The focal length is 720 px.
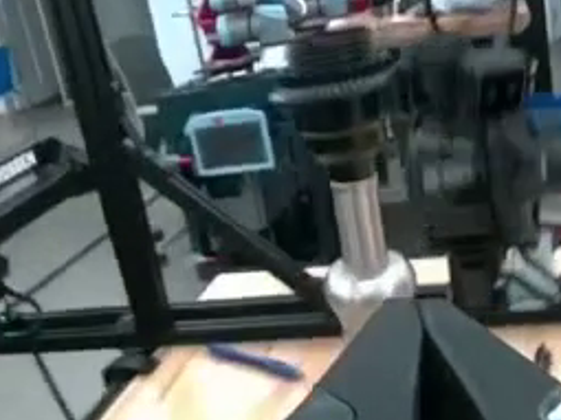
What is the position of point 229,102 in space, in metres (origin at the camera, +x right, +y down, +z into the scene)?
(-0.176, -0.391, 2.590)

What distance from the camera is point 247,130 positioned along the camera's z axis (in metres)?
2.551

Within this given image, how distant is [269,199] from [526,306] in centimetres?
209.0

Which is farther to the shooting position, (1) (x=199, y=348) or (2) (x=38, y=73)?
(2) (x=38, y=73)

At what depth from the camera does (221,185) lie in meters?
2.795

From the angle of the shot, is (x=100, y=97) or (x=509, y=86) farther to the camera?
(x=100, y=97)

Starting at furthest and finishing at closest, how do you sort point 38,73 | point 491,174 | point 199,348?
point 38,73
point 199,348
point 491,174

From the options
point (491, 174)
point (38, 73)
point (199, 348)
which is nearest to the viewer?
point (491, 174)

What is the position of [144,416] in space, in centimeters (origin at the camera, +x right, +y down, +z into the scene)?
(-12.9, 19.9, 69.9)

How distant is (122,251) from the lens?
784mm

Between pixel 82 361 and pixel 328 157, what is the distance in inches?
28.53

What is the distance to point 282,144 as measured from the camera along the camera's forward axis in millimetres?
2671

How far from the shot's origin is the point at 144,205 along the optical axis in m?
0.773

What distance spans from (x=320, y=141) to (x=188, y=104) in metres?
2.420

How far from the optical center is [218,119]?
2.563m

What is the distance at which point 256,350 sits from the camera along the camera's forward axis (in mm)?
768

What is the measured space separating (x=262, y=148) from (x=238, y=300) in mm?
1738

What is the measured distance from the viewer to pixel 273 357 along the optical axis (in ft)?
2.461

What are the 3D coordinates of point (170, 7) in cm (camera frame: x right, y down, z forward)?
(-76.8, -144.3, 511.2)

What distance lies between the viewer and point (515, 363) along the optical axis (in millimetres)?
78

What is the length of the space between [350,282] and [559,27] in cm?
384.7

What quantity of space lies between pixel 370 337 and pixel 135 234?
70.8cm

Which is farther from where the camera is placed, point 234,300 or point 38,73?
point 38,73
